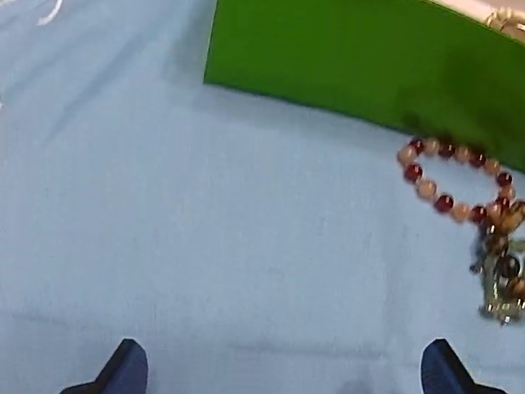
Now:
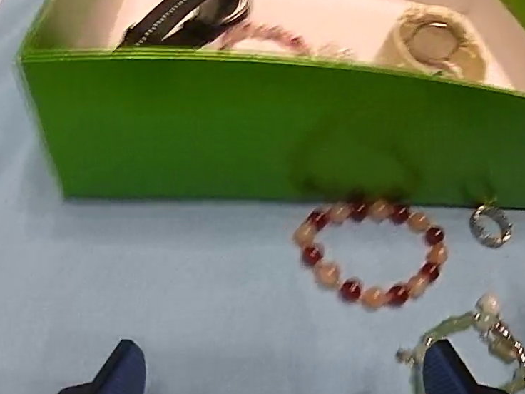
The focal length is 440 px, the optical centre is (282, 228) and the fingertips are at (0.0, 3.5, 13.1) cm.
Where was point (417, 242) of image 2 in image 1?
[490, 182]
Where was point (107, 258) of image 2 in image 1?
[240, 133]
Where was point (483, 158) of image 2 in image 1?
out of view
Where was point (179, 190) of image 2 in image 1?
[309, 94]
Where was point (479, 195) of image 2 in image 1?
out of view
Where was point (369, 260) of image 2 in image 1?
[456, 186]
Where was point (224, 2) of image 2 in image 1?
out of view
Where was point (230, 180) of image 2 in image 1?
[355, 95]
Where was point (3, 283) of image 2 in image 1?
[138, 134]
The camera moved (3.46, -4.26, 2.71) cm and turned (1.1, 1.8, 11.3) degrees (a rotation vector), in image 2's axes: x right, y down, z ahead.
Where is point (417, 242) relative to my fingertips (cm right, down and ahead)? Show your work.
Same point in image 1: (490, 182)
Lens distortion: too large to triangulate
Depth ~ 18.4 cm
Right of the camera ~ 5.8 cm
Down from the camera ~ 0.6 cm
Offset = (right, down, depth) - fingertips = (5.8, 0.6, 18.4) - (0.0, 3.5, 13.1) = (5.8, -2.9, 5.3) cm
If I closed now, would that point be between the fingertips? no
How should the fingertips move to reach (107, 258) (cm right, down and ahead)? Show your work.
Same point in image 1: (240, 133)
Lens distortion: small
With the camera's turn undone = (240, 133) rotated by (-1.1, -1.8, -11.3) degrees = (209, 153)
Parallax in y = 153 - 258 = -105 px
Pixels from centre = 153 - 228 = -75 px
Depth = (focal length * move down - pixels from centre * move ahead) / parallax = (440 * (-4.26) - (-75) * 2.71) / (-105) = (-1874.4 - (-203.25)) / (-105) = -1671.15 / (-105) = 15.9 cm
Right of the camera ~ -6.7 cm
Down from the camera ~ 1.1 cm
Offset = (right, down, depth) - fingertips = (-6.7, 1.1, 15.9) - (0.0, 3.5, 13.1) = (-6.7, -2.4, 2.8) cm
If I closed now, would that point be between the fingertips? no
